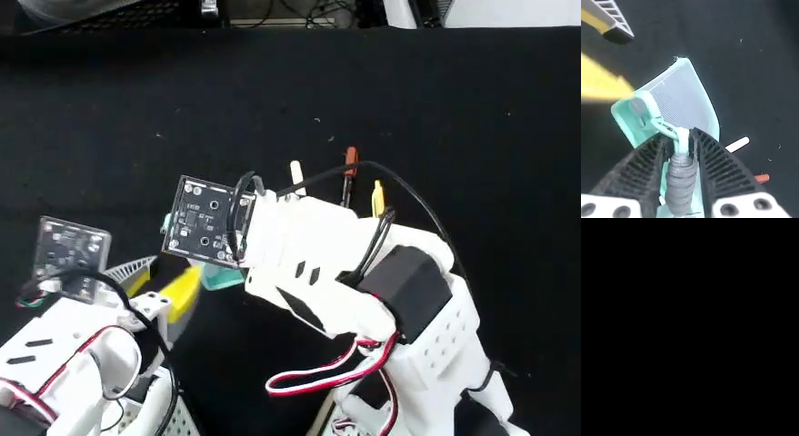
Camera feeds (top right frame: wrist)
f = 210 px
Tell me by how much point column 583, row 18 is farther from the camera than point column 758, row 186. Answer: 4.2 centimetres
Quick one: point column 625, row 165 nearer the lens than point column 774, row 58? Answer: Yes
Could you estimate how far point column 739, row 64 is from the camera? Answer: 38.4 centimetres
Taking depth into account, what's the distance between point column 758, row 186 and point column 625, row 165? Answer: 5.7 centimetres
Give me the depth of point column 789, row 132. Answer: 40.2 centimetres
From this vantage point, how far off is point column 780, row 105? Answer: 40.3 centimetres
